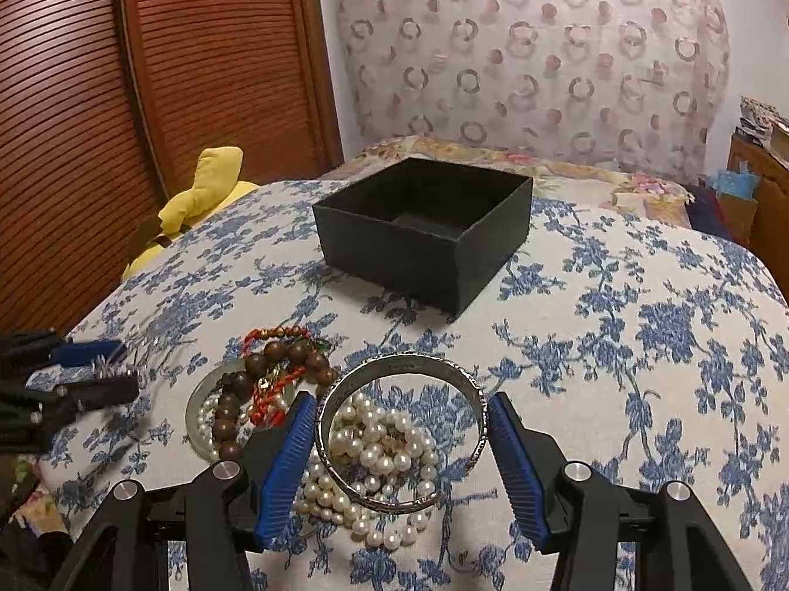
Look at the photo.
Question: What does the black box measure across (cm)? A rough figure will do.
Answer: Maybe 16 cm.

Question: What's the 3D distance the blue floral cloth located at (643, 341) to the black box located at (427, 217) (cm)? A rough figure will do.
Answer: It comes to 23 cm.

